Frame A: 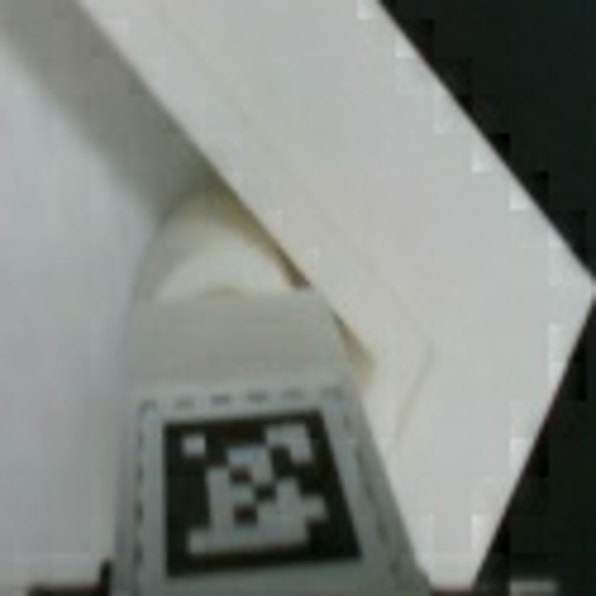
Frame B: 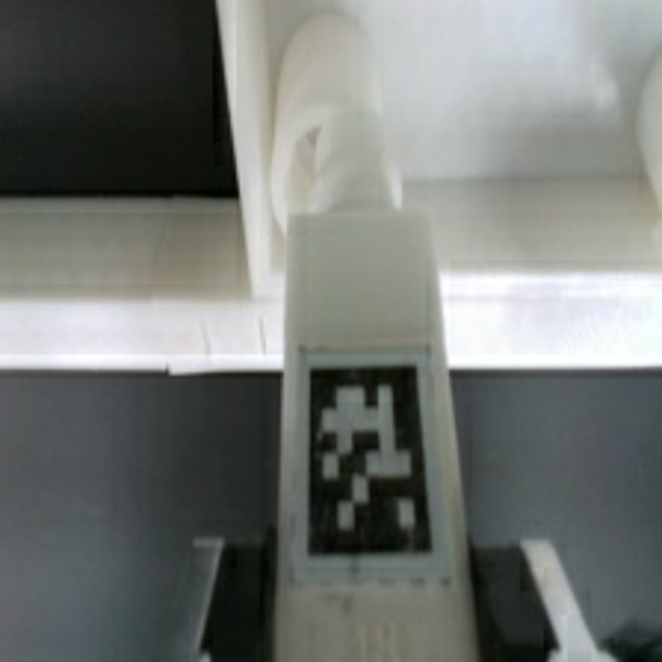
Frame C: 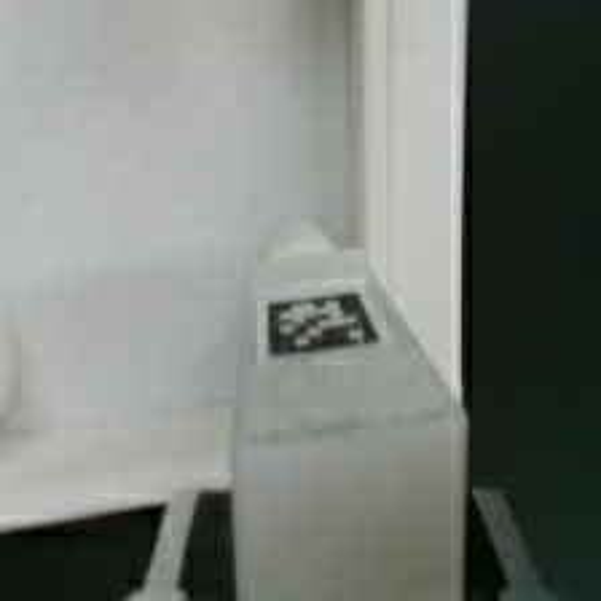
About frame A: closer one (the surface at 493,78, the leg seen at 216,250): leg seen at 216,250
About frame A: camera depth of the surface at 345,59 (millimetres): 122
